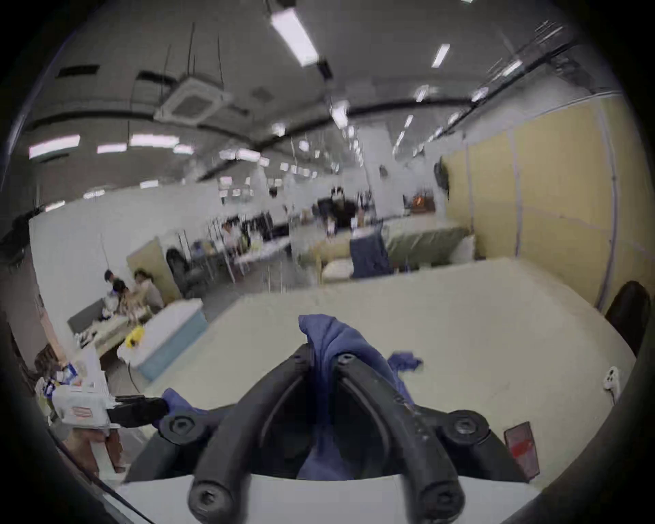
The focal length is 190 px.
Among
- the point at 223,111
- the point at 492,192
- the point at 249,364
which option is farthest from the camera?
the point at 223,111

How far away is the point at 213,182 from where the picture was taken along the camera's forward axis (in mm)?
6062

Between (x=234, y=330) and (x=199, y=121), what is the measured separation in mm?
3916

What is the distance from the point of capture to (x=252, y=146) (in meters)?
5.871

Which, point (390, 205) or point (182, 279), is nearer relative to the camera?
point (182, 279)

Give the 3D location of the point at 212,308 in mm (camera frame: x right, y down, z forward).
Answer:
(-1841, 740, 2697)

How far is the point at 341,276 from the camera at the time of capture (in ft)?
4.866

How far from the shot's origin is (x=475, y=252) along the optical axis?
2.010 meters

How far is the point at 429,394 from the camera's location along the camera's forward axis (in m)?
0.392

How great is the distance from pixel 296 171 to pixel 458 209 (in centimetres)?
744.5

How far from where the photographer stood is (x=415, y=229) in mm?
2110

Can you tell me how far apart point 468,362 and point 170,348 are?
1300mm

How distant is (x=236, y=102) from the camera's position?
4547 millimetres

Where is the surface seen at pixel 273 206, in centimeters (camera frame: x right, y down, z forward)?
(-250.8, -257.3, 848.7)

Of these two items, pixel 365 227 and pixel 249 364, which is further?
pixel 365 227

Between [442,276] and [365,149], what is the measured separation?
6347 millimetres

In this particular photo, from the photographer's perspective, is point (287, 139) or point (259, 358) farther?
point (287, 139)

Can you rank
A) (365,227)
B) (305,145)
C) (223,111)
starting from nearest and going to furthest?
(365,227)
(223,111)
(305,145)

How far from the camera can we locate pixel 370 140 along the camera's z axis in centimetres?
573.0

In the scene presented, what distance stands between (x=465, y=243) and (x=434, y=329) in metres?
1.724

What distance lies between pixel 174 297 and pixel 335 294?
3207 mm

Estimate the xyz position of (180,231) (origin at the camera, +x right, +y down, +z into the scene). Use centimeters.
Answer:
(-365.7, -77.5, 388.0)

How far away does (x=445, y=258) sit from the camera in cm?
205.3
